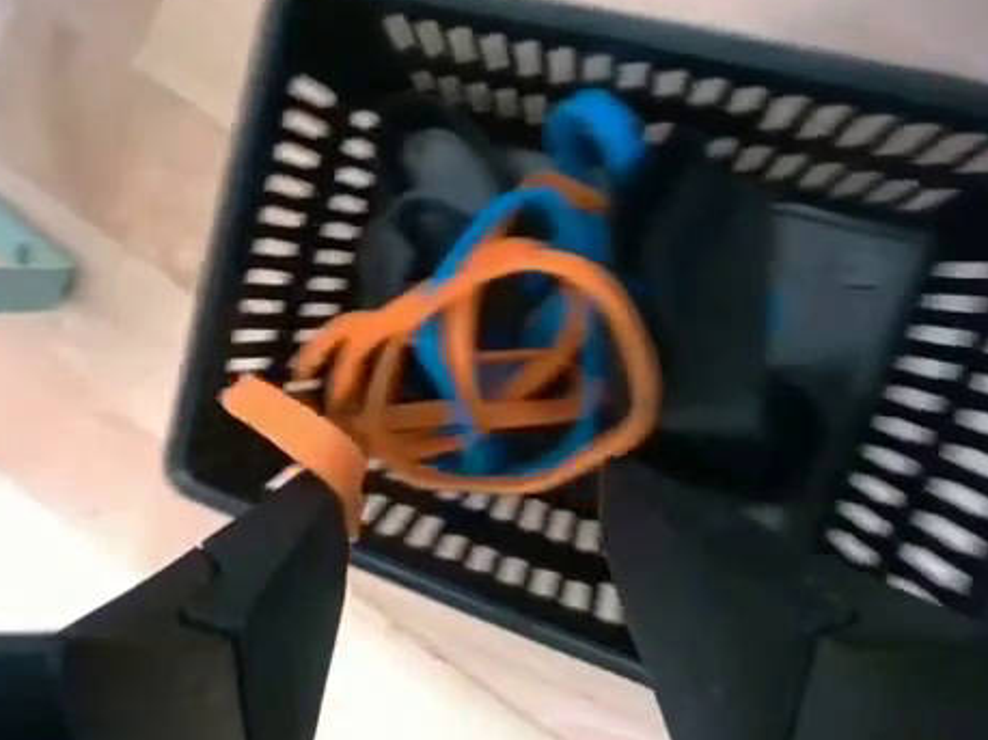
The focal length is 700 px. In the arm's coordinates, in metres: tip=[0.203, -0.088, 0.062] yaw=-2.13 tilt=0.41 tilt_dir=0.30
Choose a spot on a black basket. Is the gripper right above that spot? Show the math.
Black basket: pixel (935, 175)
Going straight down, the gripper lands at: (538, 429)
Error right in the image ≈ 0.074 m
Error up in the image ≈ 0.053 m
Image right, in the arm's axes = (cos(yaw), sin(yaw)) = (cos(-2.13), sin(-2.13)) = (-0.531, -0.848)
Image up, in the arm's axes = (-sin(yaw), cos(yaw)) = (0.848, -0.531)
Move = error right × image right + error up × image up = 0.074 × (-0.531, -0.848) + 0.053 × (0.848, -0.531) = (0.006, -0.091) m
New position = tip + move = (0.203, -0.088) + (0.006, -0.091) = (0.209, -0.179) m
Length of the move = √(0.006² + (-0.091)²) = 0.091 m
Lined up (within 0.02 m)? 0.091 ≥ 0.02, so no
